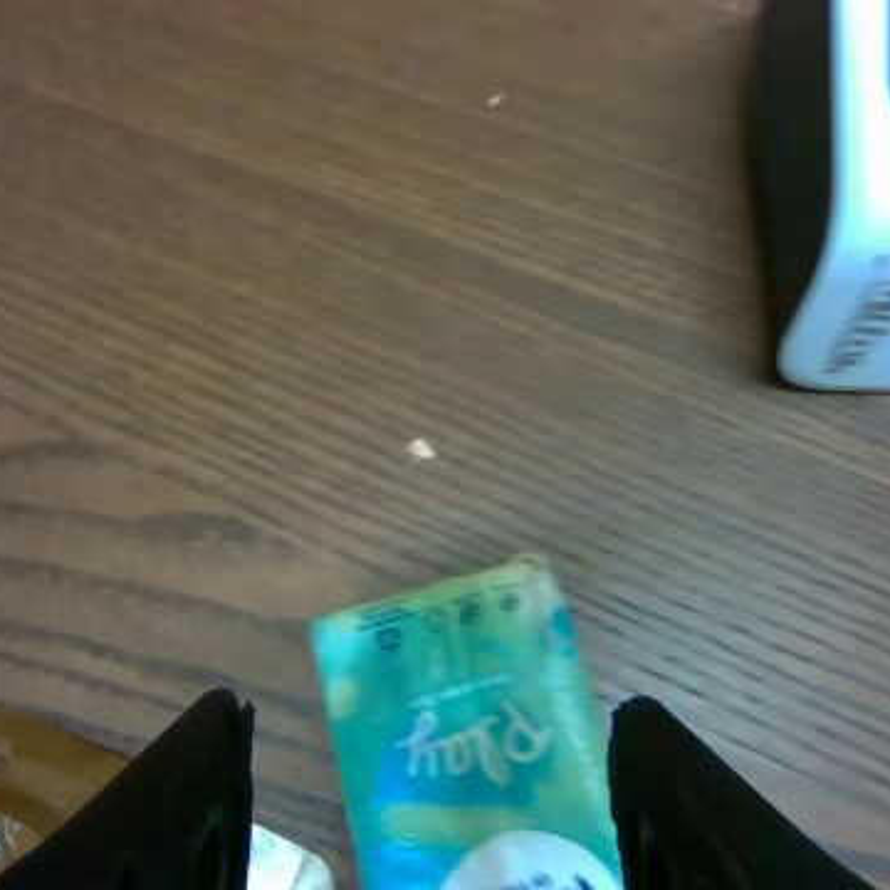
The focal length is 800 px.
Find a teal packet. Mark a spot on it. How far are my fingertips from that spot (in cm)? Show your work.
Where the fingertips would meet: pixel (451, 735), depth ≈ 9.5 cm
Teal packet: pixel (463, 718), depth ≈ 15.1 cm
Ahead = object depth - fingertip depth = 15.1 - 9.5 = 5.6 cm
Right of the fingertips ≈ 0.2 cm
Down from the fingertips ≈ 1.7 cm
Distance = √(ahead² + right² + down²) = √(5.6² + 0.2² + 1.7²) = 5.9 cm
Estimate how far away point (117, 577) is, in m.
0.192
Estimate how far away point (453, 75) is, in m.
0.240
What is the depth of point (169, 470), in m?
0.200
